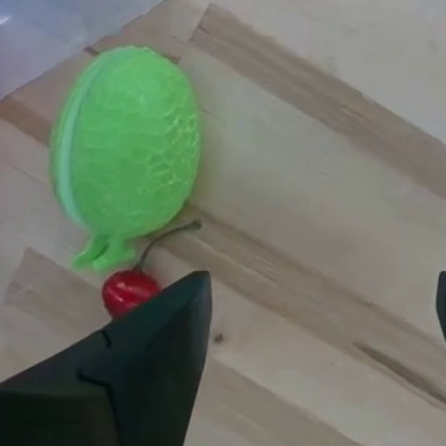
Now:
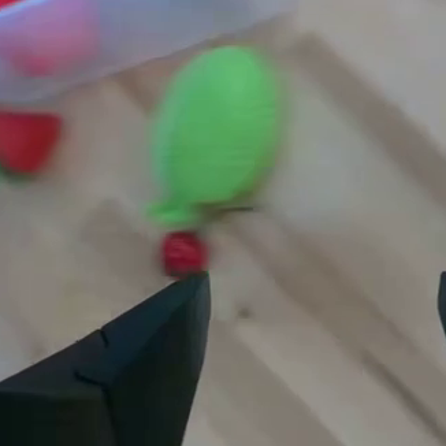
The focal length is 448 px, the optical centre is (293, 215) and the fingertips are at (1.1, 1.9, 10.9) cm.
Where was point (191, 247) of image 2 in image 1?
[139, 287]
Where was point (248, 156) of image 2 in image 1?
[179, 174]
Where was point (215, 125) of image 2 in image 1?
[126, 147]
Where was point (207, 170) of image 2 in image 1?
[131, 201]
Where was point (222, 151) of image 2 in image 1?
[143, 175]
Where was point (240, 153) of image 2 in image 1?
[168, 172]
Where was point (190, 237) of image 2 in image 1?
[134, 274]
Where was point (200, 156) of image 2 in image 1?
[122, 185]
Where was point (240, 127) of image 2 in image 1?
[157, 143]
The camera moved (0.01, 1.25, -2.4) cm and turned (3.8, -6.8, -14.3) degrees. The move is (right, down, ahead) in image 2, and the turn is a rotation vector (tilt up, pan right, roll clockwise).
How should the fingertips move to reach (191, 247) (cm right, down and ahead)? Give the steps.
Match in image 1: (139, 287)
Lens distortion: small
Without the rotation = (139, 287) rotated by (-3.8, 6.8, 14.3) degrees = (179, 281)
Parallax in y = 281 - 247 = 34 px
Pixels from centre = 281 - 215 = 66 px
Depth = (focal length * move down - pixels from centre * move ahead) / parallax = (448 * 1.25 - 66 * (-2.4)) / 34 = (560 - (-158.4)) / 34 = 718.4 / 34 = 21.1 cm
Right of the camera = (x - centre x) * depth / focal length = (191 - 293) * 21.1 / 448 = -4.8 cm
Down from the camera = (y - centre y) * depth / focal length = (247 - 215) * 21.1 / 448 = 1.5 cm
Offset = (right, down, depth) - fingertips = (-4.8, 1.5, 21.1) - (1.1, 1.9, 10.9) = (-5.9, -0.4, 10.2) cm
Between the fingers? no
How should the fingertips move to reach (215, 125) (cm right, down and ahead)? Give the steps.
Match in image 1: (126, 147)
Lens distortion: small
Without the rotation = (126, 147) rotated by (-3.8, 6.8, 14.3) degrees = (202, 148)
Parallax in y = 148 - 125 = 23 px
Pixels from centre = 148 - 215 = -67 px
Depth = (focal length * move down - pixels from centre * move ahead) / parallax = (448 * 1.25 - (-67) * (-2.4)) / 23 = (560 - 160.8) / 23 = 399.2 / 23 = 17.4 cm
Right of the camera = (x - centre x) * depth / focal length = (215 - 293) * 17.4 / 448 = -3.0 cm
Down from the camera = (y - centre y) * depth / focal length = (125 - 215) * 17.4 / 448 = -3.5 cm
Offset = (right, down, depth) - fingertips = (-3.0, -3.5, 17.4) - (1.1, 1.9, 10.9) = (-4.1, -5.4, 6.5) cm
Between the fingers? no
